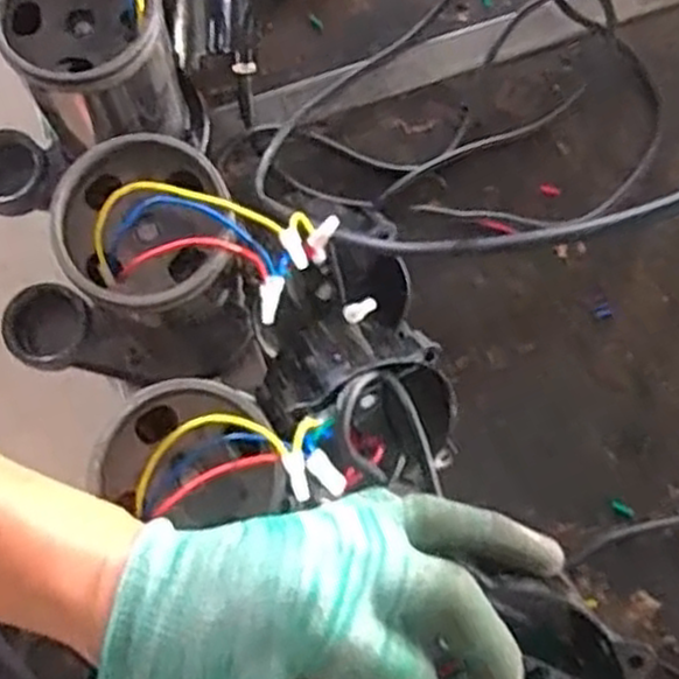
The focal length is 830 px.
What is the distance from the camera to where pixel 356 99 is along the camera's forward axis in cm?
62.3

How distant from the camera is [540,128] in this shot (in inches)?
24.66

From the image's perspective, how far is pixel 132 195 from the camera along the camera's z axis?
41.5cm

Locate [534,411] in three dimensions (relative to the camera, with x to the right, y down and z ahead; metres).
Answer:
(0.136, 0.048, 0.601)

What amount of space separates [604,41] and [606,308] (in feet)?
0.690

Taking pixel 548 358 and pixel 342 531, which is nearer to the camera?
pixel 342 531

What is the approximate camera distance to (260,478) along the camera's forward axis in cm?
40.6

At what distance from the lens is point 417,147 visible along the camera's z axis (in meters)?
0.614

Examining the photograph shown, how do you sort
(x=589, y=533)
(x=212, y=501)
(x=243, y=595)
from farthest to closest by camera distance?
1. (x=589, y=533)
2. (x=212, y=501)
3. (x=243, y=595)

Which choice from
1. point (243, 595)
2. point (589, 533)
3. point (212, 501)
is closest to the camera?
point (243, 595)

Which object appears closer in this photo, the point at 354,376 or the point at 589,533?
the point at 354,376

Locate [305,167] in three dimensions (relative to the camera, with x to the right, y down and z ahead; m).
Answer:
(-0.025, -0.127, 0.604)

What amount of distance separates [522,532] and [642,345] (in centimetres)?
30.8

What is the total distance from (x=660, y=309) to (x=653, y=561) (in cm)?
17.1

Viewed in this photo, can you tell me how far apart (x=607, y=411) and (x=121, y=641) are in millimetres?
398

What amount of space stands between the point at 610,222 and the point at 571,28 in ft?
1.229

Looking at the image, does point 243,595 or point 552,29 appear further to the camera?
point 552,29

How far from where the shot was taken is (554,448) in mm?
598

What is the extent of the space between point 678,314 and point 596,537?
167 mm

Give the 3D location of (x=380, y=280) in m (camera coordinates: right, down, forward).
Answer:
(0.026, -0.039, 0.540)

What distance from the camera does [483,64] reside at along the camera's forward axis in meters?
0.627

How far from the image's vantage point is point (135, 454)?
15.88 inches

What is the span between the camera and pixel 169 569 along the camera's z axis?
324 millimetres
